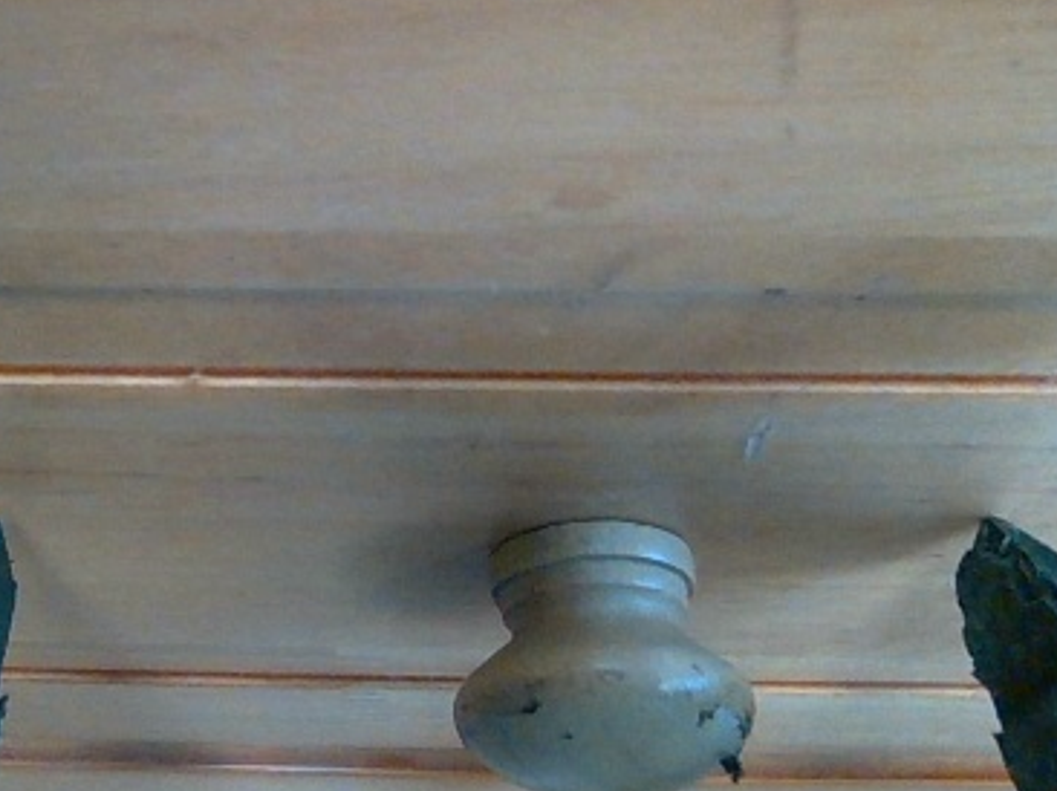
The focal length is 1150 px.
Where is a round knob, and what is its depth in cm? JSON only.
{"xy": [602, 656], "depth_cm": 9.1}
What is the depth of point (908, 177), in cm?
6.3
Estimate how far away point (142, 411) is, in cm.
8.5
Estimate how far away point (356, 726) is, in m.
0.15
